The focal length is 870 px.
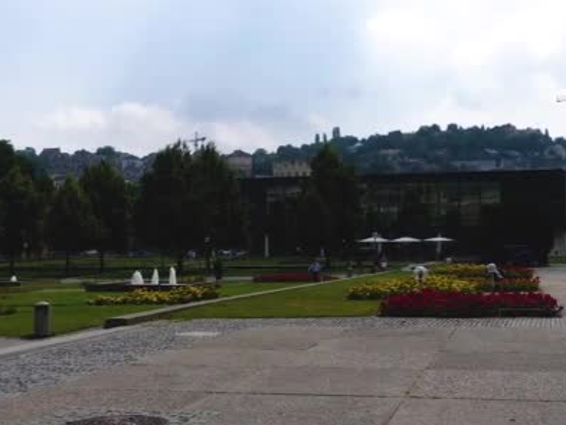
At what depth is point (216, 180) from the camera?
68.3 m

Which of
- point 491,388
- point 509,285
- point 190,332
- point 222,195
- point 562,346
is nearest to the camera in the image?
point 491,388

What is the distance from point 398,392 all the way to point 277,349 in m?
5.21

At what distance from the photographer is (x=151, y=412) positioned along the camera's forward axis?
1031 cm

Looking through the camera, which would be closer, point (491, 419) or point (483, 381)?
point (491, 419)

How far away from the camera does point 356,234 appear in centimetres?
7447

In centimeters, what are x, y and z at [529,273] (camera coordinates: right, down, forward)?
(1218, 299, 4313)

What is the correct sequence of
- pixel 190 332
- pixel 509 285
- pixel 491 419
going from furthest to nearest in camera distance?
pixel 509 285
pixel 190 332
pixel 491 419

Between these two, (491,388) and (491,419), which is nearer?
(491,419)

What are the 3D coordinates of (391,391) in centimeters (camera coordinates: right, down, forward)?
(142, 235, 1140)

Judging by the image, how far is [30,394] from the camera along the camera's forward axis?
38.7ft

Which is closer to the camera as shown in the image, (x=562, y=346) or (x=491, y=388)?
(x=491, y=388)

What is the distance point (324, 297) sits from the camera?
1238 inches

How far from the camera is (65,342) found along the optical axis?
1811cm

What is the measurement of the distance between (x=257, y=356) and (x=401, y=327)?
599 cm

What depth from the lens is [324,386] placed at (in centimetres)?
1187

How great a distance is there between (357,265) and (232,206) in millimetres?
10987

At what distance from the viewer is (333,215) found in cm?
7300

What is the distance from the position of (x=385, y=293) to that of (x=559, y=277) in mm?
22539

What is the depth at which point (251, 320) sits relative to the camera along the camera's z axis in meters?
22.7

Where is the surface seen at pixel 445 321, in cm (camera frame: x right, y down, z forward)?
(405, 272, 2163)

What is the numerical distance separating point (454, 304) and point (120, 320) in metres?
8.67

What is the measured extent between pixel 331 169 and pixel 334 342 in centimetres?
5793
